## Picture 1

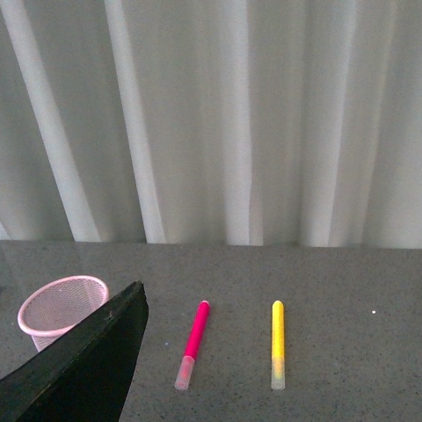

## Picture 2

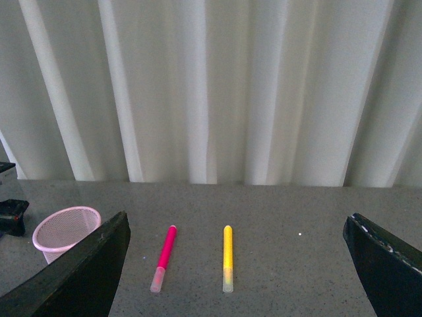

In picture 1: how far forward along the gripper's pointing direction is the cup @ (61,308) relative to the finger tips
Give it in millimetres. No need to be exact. 215
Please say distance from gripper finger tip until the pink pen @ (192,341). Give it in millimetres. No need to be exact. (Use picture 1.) 378
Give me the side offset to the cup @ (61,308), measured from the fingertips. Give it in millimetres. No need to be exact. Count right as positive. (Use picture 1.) -232
